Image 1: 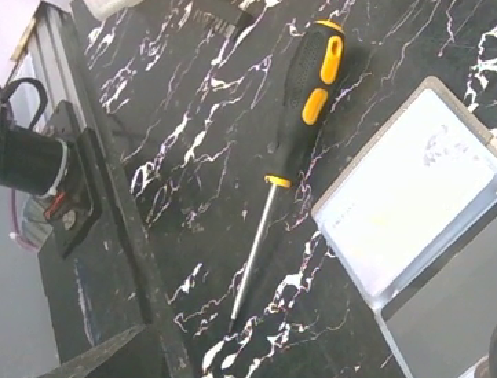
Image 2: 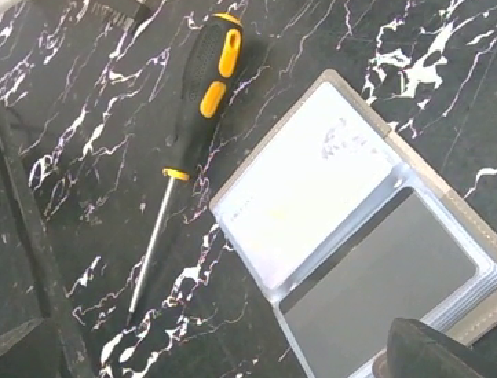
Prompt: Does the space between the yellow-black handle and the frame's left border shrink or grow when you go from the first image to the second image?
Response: shrink

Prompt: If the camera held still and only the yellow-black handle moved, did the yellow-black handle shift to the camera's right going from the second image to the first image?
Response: yes

